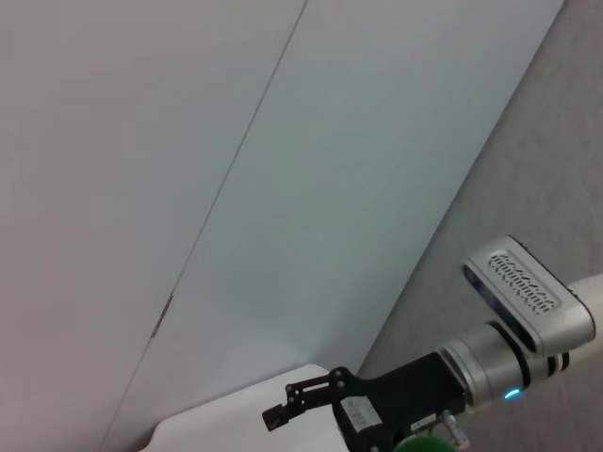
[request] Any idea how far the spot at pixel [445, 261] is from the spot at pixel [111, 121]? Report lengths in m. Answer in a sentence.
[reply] Taking depth into account, the spot at pixel [445, 261] and the spot at pixel [111, 121] are 0.94 m apart.
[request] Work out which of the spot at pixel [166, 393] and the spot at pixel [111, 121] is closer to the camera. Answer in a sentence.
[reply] From the camera's viewpoint, the closer of the spot at pixel [166, 393] and the spot at pixel [111, 121] is the spot at pixel [111, 121].
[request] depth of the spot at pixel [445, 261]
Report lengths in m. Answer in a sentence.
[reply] By my estimate, the spot at pixel [445, 261] is 1.19 m from the camera.
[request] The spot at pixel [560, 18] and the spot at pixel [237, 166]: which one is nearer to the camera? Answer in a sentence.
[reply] Between the spot at pixel [560, 18] and the spot at pixel [237, 166], the one that comes first in depth is the spot at pixel [237, 166].
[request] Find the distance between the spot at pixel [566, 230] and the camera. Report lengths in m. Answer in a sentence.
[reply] The spot at pixel [566, 230] sits 1.08 m from the camera.
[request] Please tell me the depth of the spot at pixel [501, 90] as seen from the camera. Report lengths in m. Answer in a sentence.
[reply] Seen from the camera, the spot at pixel [501, 90] lies at a depth of 1.05 m.
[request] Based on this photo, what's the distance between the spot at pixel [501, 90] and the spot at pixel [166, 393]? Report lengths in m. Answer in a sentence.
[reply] The actual distance between the spot at pixel [501, 90] and the spot at pixel [166, 393] is close to 0.80 m.
